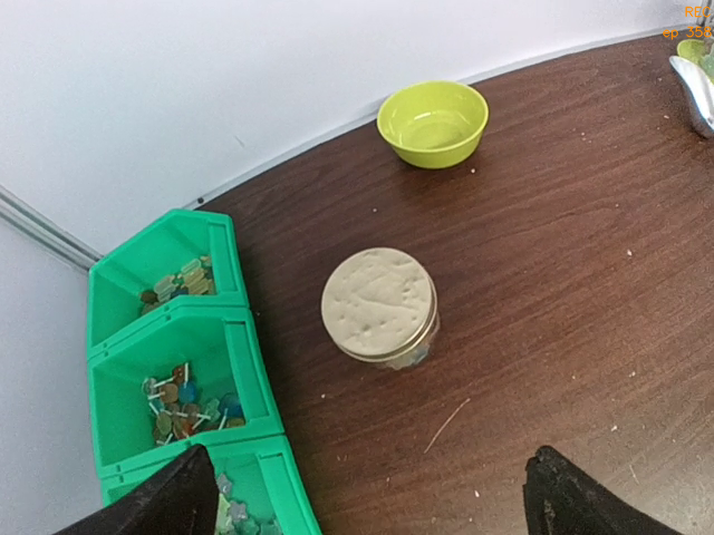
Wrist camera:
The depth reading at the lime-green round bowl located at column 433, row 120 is 39.3 centimetres.
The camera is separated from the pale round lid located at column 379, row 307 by 26.5 centimetres.
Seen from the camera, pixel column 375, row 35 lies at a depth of 36.0 centimetres.
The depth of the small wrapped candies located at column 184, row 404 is 33.4 centimetres.
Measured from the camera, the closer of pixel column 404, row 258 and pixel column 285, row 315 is pixel column 404, row 258.
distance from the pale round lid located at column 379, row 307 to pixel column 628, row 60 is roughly 51.2 centimetres
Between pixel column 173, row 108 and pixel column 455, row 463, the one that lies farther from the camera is pixel column 173, row 108.
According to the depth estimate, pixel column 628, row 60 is 38.7 centimetres from the camera.
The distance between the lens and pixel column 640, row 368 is 25.0 centimetres.
